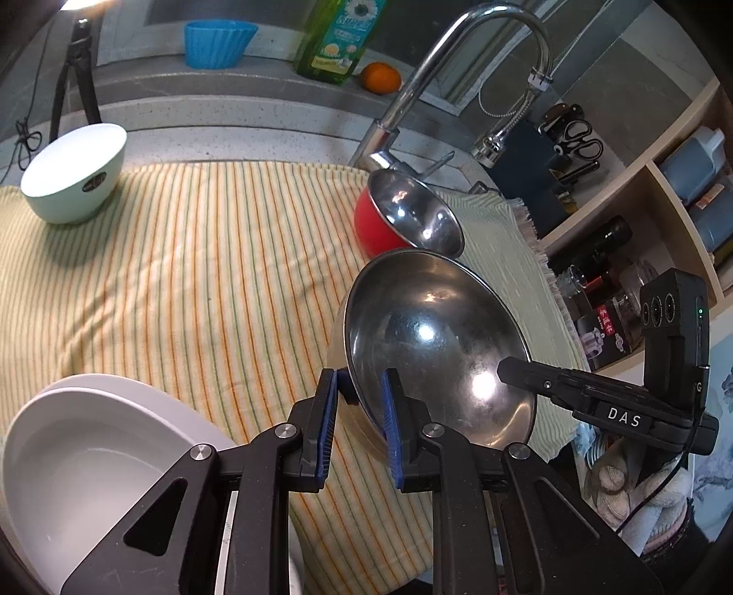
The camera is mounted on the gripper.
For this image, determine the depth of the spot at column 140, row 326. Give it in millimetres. I'd say 139 mm.
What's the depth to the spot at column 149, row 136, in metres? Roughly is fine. 0.24 m, roughly.
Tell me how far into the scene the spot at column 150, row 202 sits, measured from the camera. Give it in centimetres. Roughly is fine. 18 cm, roughly.
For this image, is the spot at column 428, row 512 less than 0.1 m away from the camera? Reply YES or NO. NO
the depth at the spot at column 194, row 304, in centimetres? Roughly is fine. Roughly 16 cm.
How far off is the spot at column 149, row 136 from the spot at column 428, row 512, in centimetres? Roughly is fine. I get 51 cm.
